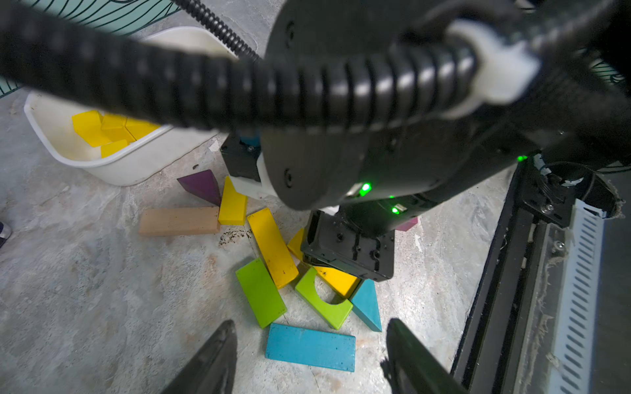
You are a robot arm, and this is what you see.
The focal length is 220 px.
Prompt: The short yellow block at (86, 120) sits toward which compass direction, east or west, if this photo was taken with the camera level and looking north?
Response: West

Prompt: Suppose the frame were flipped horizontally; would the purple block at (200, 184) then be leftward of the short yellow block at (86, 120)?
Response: Yes

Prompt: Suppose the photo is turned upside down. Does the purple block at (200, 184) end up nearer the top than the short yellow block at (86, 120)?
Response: Yes

